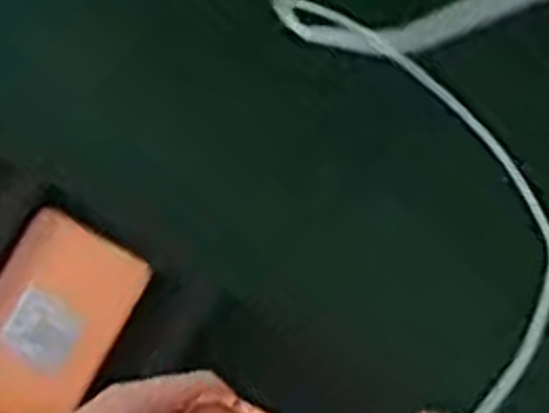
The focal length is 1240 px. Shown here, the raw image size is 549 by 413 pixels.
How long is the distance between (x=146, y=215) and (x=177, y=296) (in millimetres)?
49

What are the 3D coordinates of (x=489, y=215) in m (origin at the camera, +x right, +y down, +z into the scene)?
(0.119, 0.005, 0.696)

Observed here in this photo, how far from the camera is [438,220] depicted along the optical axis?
2.281 ft

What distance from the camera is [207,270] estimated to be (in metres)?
0.70

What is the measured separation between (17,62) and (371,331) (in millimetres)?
255

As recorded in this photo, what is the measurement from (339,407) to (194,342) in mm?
88

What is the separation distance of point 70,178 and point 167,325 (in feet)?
0.33

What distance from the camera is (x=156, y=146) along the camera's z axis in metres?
0.71

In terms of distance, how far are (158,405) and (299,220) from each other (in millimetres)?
160

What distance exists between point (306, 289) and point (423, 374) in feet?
0.26

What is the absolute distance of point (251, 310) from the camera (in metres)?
0.70

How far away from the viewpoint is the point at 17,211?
0.71 meters

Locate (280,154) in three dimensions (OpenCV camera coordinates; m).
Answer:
(0.004, -0.029, 0.702)

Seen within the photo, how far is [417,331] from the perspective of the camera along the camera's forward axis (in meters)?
0.70

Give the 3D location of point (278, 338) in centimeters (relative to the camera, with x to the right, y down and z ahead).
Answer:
(0.2, 7.3, 69.9)

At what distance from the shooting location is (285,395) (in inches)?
27.54

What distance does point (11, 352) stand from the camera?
0.69 meters

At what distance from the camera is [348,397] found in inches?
27.58
